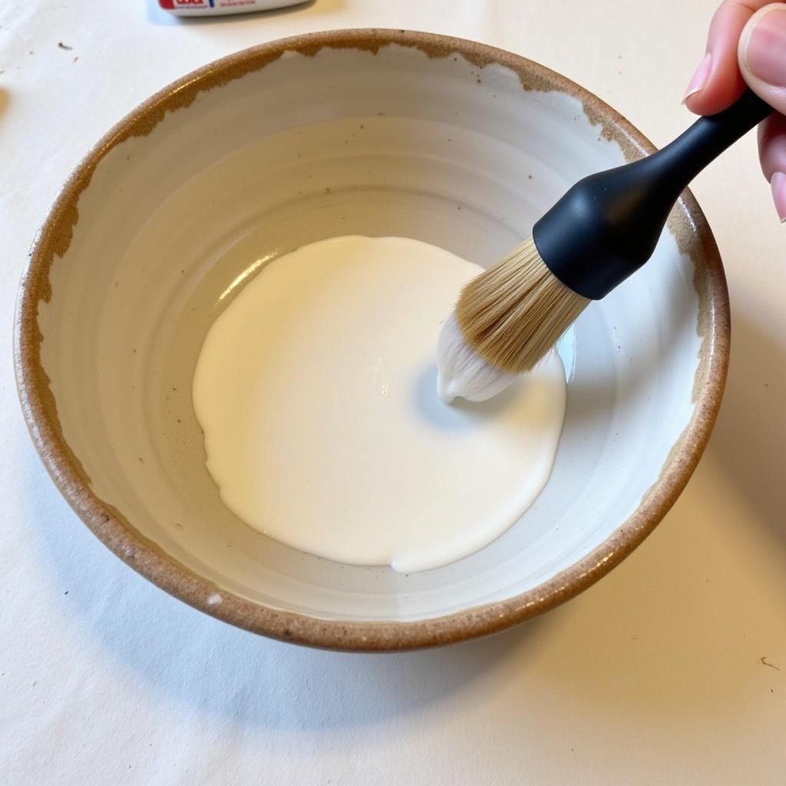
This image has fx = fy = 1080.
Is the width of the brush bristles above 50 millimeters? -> no
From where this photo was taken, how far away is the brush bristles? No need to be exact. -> Looks like 251 millimeters.
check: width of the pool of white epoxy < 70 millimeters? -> no
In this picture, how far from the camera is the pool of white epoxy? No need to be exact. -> Estimated at 287 millimeters.
